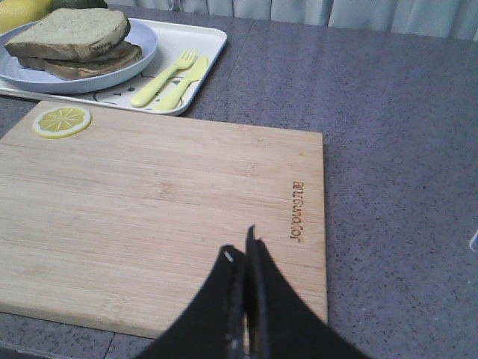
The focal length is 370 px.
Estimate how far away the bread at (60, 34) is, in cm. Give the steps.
True size ≈ 14.6 cm
Edge pixels: (17, 34), (126, 34)
Size in the image = 126 − 17 = 109 px
Depth = focal length × true size ÷ size in the image = 370 × 14.6 ÷ 109 = 49.6 cm
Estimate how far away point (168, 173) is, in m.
0.351
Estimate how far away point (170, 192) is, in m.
0.332
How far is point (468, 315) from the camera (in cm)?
27.2
